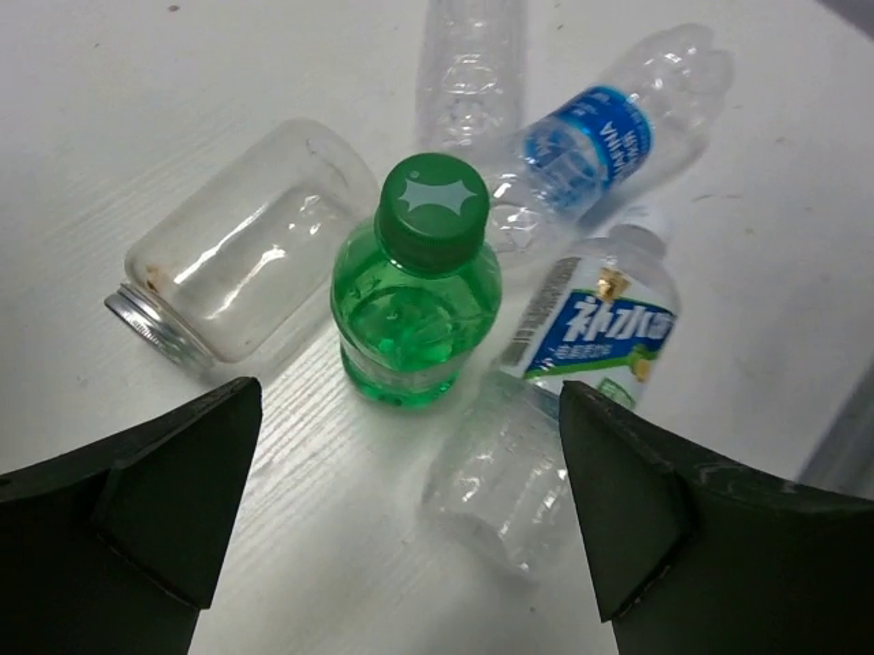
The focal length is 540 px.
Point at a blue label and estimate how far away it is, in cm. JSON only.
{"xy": [593, 335], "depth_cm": 23.8}
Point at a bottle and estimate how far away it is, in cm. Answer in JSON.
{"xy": [417, 273], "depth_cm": 15.3}
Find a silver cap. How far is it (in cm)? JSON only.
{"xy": [129, 303], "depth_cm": 22.3}
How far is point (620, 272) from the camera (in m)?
0.250
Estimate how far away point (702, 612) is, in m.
0.072
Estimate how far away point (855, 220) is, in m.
0.360
